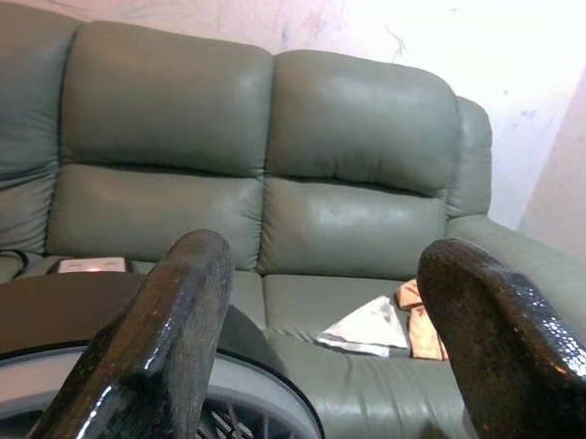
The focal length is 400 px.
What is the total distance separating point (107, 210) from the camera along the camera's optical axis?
0.933m

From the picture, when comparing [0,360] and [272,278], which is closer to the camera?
[0,360]

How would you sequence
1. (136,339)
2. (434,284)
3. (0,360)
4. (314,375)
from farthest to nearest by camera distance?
(314,375)
(0,360)
(434,284)
(136,339)

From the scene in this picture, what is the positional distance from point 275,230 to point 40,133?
0.596 meters

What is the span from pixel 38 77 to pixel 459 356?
107.7 cm

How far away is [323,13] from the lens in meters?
1.176

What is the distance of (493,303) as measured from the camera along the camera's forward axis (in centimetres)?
6.9

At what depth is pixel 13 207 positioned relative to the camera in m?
0.900

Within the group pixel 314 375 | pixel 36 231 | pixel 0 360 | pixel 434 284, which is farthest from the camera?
pixel 36 231

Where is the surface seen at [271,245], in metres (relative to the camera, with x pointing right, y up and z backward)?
(-0.053, -0.065, -1.001)

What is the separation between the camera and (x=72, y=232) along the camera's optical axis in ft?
3.032

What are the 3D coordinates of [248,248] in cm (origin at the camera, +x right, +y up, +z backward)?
(-11.2, -7.4, -99.4)

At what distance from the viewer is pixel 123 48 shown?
0.939 meters

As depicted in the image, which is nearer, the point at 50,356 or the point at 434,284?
the point at 434,284

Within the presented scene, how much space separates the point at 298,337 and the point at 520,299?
2.495 feet

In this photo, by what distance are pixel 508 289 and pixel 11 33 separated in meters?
1.142

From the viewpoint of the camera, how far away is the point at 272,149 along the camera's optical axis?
1014mm

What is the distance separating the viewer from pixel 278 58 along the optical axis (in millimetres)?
1048

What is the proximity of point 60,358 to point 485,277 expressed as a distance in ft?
0.599

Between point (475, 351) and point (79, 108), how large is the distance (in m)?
1.041

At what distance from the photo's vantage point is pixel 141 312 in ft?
0.213

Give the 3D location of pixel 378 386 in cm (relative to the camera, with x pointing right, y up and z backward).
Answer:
(14.8, -29.1, -68.5)

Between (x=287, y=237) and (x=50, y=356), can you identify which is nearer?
(x=50, y=356)
